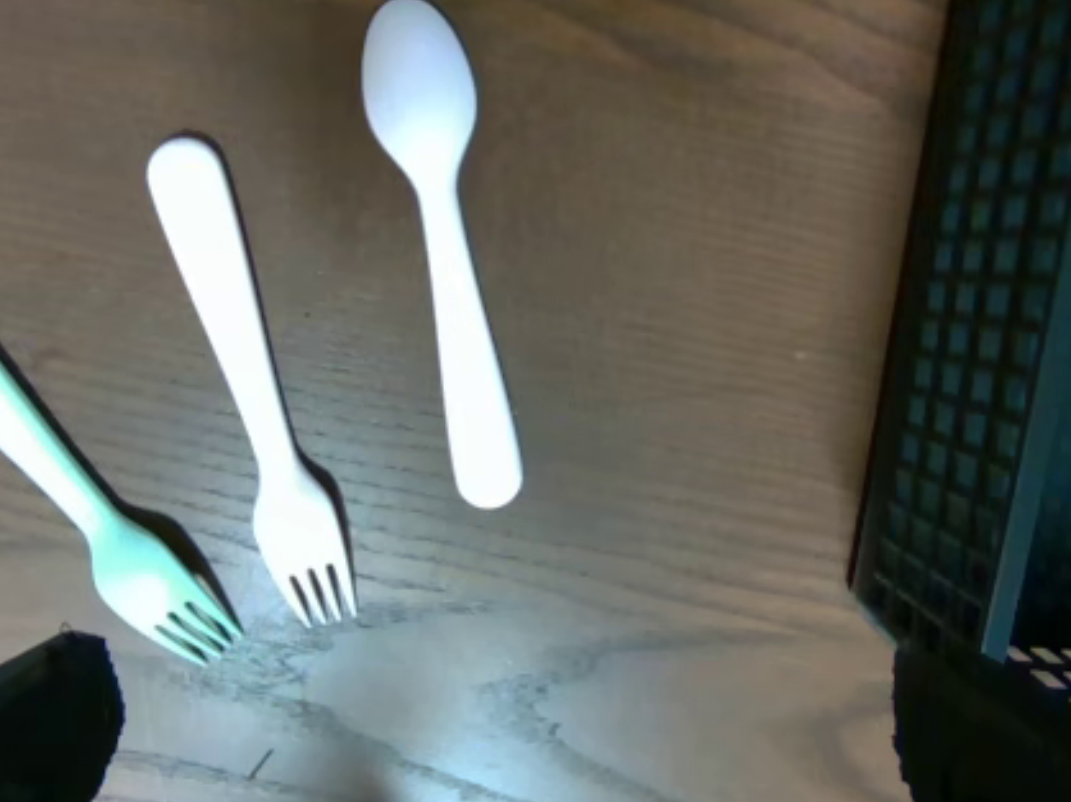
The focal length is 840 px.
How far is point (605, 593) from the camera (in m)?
0.289
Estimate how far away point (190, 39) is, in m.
0.247
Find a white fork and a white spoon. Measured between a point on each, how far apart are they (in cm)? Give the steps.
White fork: at (295, 516), depth: about 26.8 cm
White spoon: at (416, 67), depth: about 25.1 cm
Difference across the image: about 14.4 cm
Depth difference = 26.8 - 25.1 = 1.7 cm
Total distance = sqrt(difference across the image^2 + depth difference^2) = sqrt(14.4^2 + 1.7^2) = 14.5 cm
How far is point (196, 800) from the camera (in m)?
0.283
